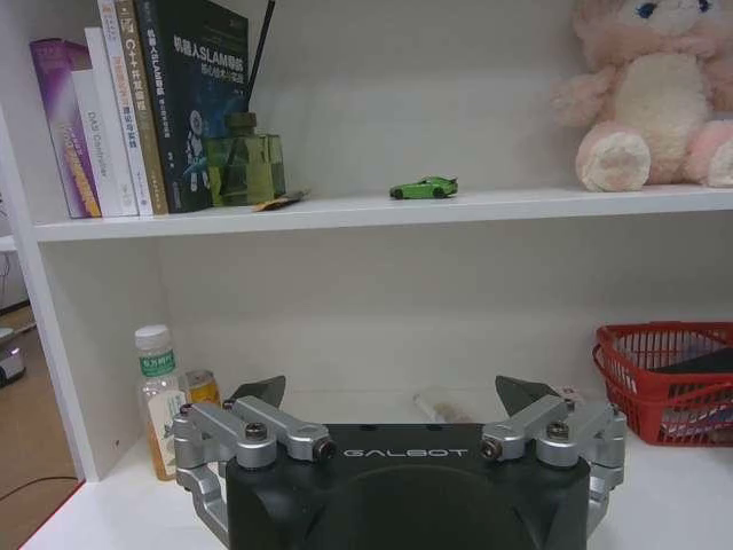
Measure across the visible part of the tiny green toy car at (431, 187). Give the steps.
Real size ~ 7.8 cm
Endpoints: (390, 189), (457, 186)
Size in the image = sqrt((457 - 390)**2 + (189 - 186)**2) = 67 px
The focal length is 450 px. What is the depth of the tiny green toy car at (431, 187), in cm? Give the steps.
Distance = focal length * real size / size in the image = 450 * 7.8 / 67 = 52.4 cm
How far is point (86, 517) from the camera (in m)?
0.541
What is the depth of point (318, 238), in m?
0.728
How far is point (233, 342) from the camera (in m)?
0.791
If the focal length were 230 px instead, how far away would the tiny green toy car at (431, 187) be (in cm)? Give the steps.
Distance = focal length * real size / size in the image = 230 * 7.8 / 67 = 26.8 cm
